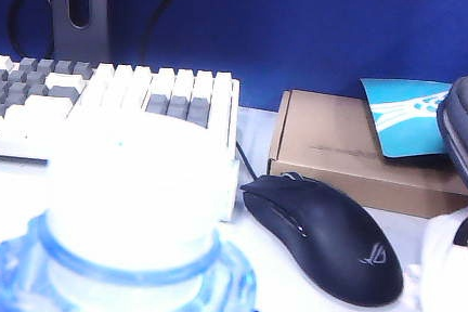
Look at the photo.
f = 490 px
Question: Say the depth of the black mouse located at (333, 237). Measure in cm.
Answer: 30.7 cm

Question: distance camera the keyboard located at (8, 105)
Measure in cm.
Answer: 44.0 cm

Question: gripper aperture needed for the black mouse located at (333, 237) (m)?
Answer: 0.054 m

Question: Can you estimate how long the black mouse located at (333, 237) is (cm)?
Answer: 11.1 cm

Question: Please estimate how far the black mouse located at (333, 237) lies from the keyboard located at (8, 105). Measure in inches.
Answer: 11.5 in

